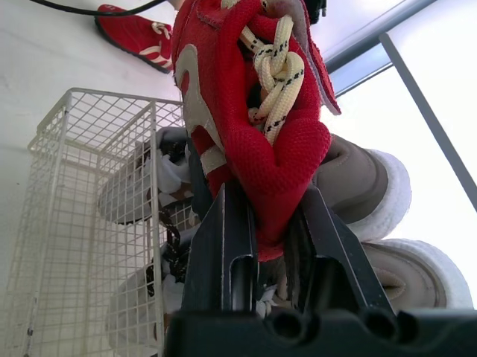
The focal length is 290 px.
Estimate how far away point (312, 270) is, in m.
0.064
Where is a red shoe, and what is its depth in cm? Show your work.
Location: (143, 37)
Edges: (128, 52), (146, 19)
Apparent size = sqrt((146 - 128)**2 + (52 - 19)**2) = 38 px
Real size ~ 6.3 cm
Depth = focal length * real size / apparent size = 290 * 6.3 / 38 = 48.1 cm
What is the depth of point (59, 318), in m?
0.266
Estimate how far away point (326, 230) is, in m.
0.068
